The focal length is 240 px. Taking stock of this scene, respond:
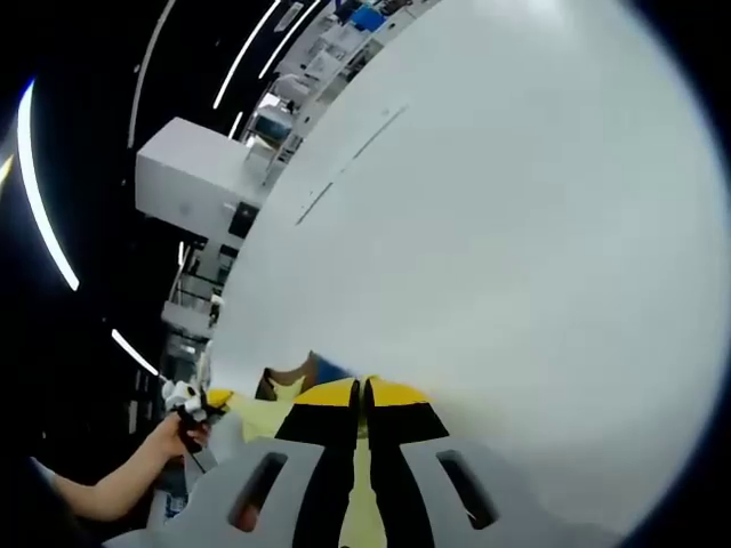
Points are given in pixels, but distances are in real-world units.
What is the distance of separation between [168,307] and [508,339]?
9.09 metres

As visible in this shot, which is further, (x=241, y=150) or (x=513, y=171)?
(x=241, y=150)

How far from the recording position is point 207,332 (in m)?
6.94

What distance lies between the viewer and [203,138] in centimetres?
244.2

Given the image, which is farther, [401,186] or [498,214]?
[401,186]

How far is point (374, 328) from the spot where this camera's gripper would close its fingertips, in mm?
54

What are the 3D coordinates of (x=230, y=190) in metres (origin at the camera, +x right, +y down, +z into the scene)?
(-1.559, -1.018, 2.472)

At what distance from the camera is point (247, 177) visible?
2692 mm

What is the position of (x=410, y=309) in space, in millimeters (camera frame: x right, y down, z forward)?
(33, 23, 157)

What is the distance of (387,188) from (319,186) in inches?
9.05

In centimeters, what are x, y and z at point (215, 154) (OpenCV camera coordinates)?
(-191.7, -159.1, 248.8)

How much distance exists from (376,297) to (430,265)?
0.05 m

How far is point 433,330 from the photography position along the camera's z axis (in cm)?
13.6

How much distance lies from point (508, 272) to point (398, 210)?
0.12 meters

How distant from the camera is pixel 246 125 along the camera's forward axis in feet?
19.99

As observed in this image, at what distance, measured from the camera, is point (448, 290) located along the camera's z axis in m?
0.14

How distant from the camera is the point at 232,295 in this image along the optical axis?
100.0cm

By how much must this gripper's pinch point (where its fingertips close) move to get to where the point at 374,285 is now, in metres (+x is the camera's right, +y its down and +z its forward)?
(0.000, -0.046, 0.069)

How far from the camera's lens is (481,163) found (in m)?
0.14

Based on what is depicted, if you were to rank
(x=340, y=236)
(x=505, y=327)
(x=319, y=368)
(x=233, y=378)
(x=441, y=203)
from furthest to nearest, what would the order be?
1. (x=233, y=378)
2. (x=340, y=236)
3. (x=319, y=368)
4. (x=441, y=203)
5. (x=505, y=327)

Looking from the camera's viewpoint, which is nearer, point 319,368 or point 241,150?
point 319,368

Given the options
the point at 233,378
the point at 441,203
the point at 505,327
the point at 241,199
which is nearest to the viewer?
the point at 505,327

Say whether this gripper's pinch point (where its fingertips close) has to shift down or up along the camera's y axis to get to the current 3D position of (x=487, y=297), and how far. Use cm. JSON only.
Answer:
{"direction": "up", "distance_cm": 4.4}

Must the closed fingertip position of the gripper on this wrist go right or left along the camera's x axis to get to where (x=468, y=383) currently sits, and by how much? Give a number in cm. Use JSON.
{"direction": "right", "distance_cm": 4.4}

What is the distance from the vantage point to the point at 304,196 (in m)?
0.48

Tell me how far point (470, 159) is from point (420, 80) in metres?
0.22

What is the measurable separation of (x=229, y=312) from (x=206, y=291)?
26.567 ft
